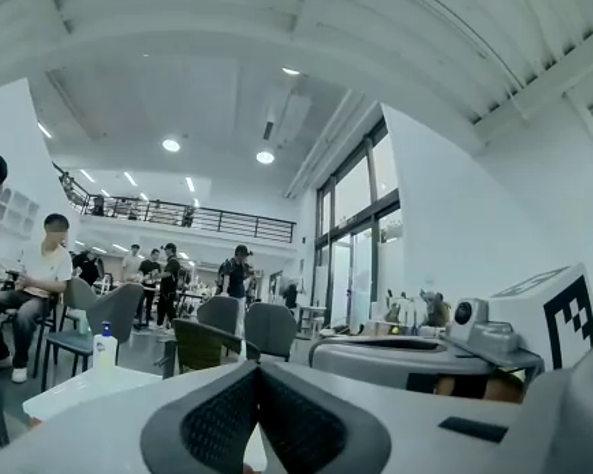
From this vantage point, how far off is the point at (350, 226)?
Measured from the camera, the point at (350, 226) is 179.6 in away.
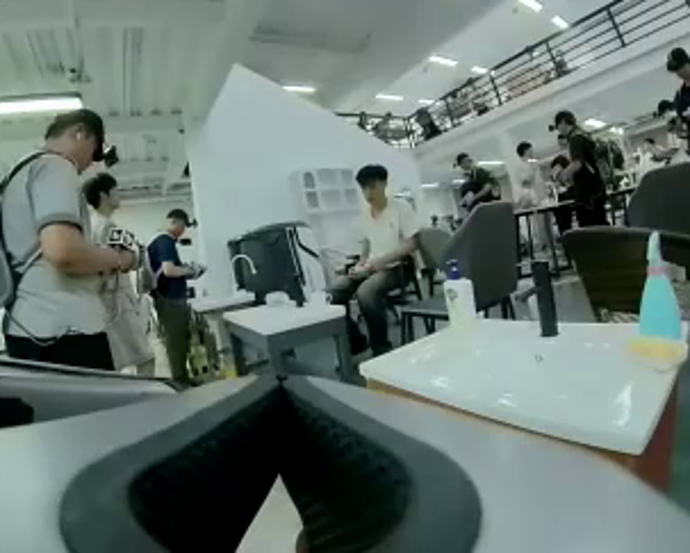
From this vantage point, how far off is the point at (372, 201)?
Measured from the camera, the point at (372, 201) is 87.0 in away.
